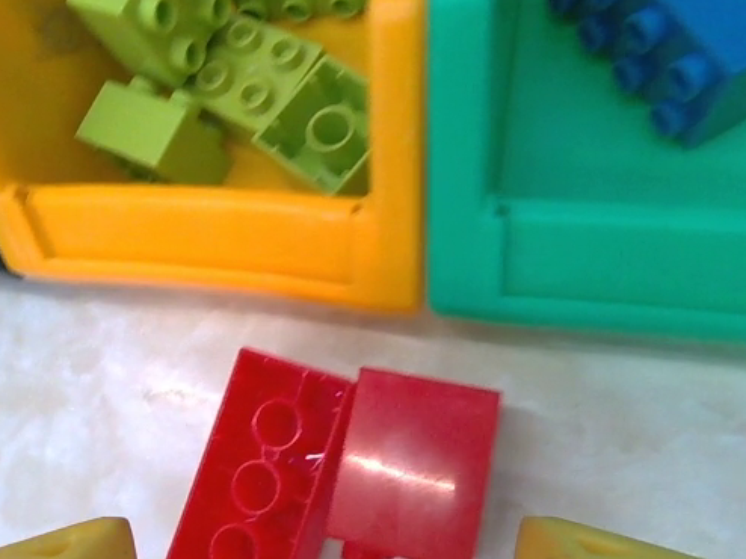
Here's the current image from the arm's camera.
Turning the photo 90 degrees so its right edge becomes the bottom, would the blue brick near [699, 33] be above or below the gripper?
[A] below
[B] above
=> [A]
From the camera's view, to which side is the gripper displaced from the blue brick near [699, 33], left or right?
[A] left
[B] right
=> [A]
